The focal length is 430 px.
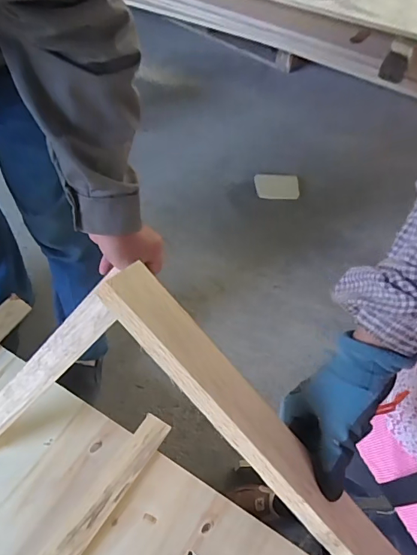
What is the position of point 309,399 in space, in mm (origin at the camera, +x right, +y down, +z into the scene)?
(82, 105, 354)

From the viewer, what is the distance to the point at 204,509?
0.797 metres

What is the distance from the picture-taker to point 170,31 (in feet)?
6.607

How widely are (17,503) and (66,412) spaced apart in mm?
218

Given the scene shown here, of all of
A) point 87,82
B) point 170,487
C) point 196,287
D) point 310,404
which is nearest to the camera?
point 310,404

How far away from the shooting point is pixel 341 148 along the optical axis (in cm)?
171.5

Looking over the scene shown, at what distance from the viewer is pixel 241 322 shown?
4.092ft

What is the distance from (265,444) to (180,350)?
0.306ft

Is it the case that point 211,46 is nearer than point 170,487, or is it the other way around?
point 170,487

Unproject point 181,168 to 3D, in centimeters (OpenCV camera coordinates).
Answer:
(-11.0, -34.4, 161.7)

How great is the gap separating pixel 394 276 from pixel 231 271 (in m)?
1.041

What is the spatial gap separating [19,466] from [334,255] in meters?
1.109

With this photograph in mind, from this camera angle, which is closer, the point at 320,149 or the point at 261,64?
the point at 320,149

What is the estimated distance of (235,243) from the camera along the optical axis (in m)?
1.465

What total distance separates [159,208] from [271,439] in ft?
4.061

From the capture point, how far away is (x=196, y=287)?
51.22 inches

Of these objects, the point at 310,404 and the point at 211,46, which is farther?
the point at 211,46

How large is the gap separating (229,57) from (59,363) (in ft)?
5.516

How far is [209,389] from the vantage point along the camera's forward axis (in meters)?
0.294

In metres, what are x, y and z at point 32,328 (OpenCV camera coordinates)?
(-0.513, 0.155, 1.192)

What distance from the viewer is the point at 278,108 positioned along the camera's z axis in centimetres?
185.0

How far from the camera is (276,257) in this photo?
4.732 feet

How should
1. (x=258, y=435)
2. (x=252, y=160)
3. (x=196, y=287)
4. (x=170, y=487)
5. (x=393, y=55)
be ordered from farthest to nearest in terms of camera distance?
(x=252, y=160) → (x=393, y=55) → (x=196, y=287) → (x=170, y=487) → (x=258, y=435)
